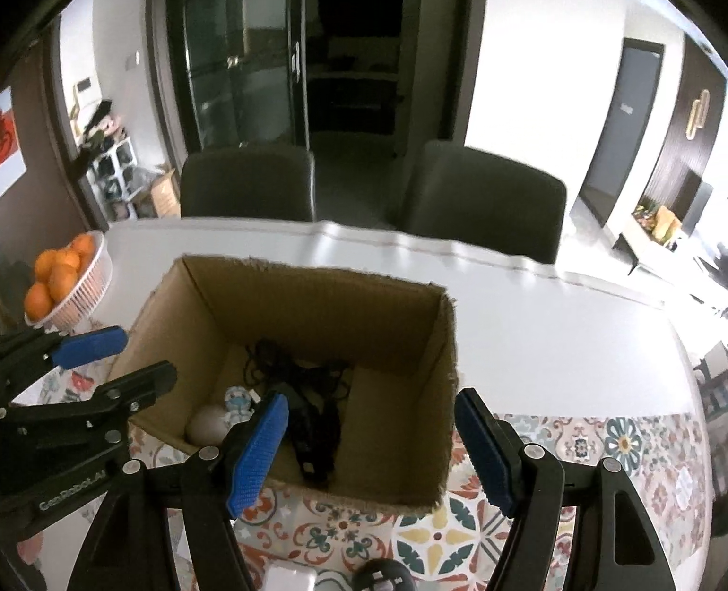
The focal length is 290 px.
Tell me the distance from the camera to the surface at (501, 359). (in centimeters) Roughly is fine.
The distance from the camera to the surface at (501, 359) is 34 cm.
how about the surface at (292, 486), is it farther than 20 cm from the camera
(yes/no)
No
Okay, the surface at (373, 248) versus the surface at (483, 376): which one's closer to the camera?
Of the surface at (373, 248) and the surface at (483, 376), nearest the camera position is the surface at (483, 376).
The surface at (259, 467) vs the surface at (336, 181), which is nearer the lens?
Of the surface at (336, 181) and the surface at (259, 467), the one nearer the lens is the surface at (259, 467).
